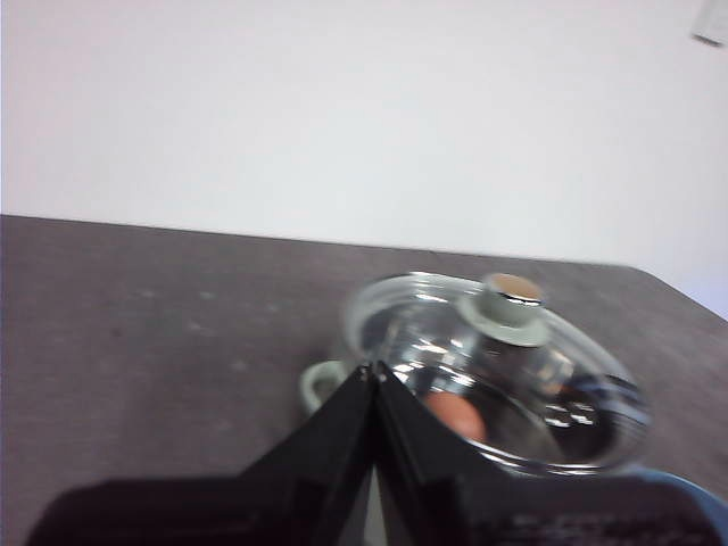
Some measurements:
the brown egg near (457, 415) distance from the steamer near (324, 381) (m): 0.118
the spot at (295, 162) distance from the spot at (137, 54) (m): 0.255
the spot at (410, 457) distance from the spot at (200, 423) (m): 0.415
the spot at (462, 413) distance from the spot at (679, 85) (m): 0.852
